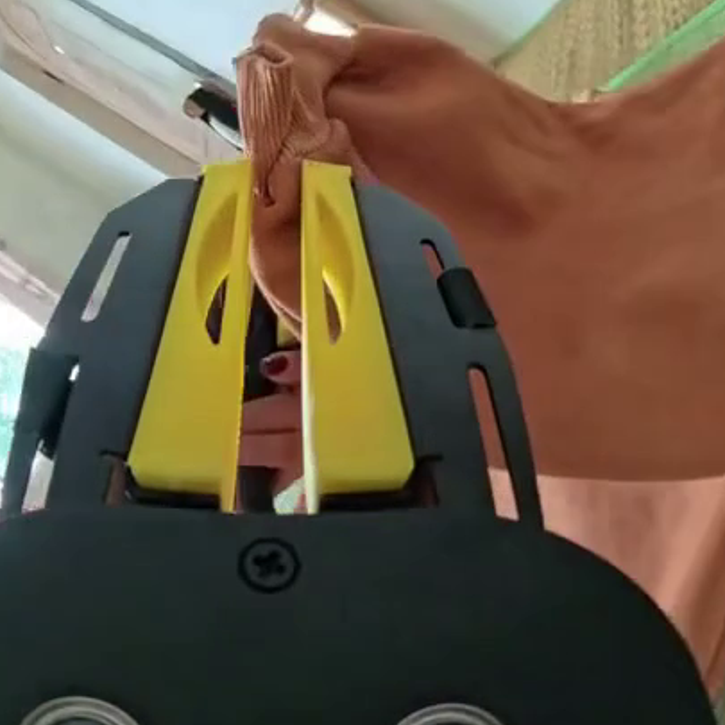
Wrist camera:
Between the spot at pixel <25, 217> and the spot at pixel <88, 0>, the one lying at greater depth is the spot at pixel <25, 217>.
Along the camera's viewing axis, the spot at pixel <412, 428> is 7.5cm out.
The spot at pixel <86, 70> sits 129.3cm from the camera.
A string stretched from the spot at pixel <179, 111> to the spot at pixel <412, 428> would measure 159.2cm.
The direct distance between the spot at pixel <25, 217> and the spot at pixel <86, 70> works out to 129.7cm.
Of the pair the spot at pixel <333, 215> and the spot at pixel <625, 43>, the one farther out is the spot at pixel <625, 43>.
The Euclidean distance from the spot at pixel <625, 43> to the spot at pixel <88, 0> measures 124.8cm.
